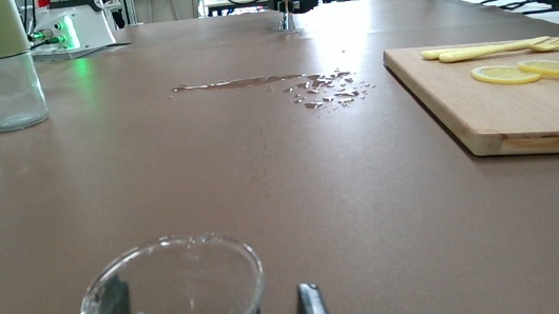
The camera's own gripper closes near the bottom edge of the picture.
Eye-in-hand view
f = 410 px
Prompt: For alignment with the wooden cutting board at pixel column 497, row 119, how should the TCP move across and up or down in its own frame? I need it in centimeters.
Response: right 20.2, up 6.8

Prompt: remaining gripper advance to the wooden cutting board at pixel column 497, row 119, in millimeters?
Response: 143

